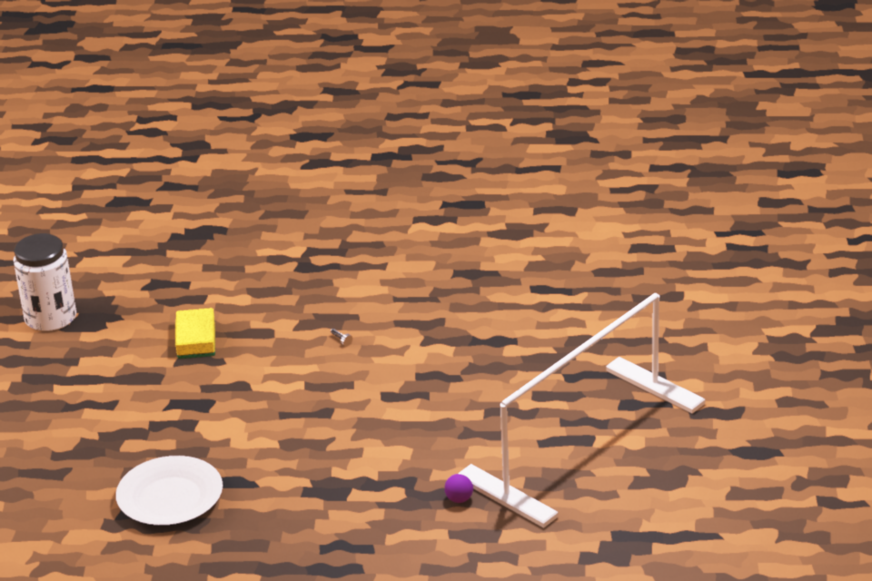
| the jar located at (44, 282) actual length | 0.15 m |
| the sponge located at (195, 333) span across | 0.06 m |
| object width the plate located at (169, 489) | 0.15 m |
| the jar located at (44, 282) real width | 0.08 m |
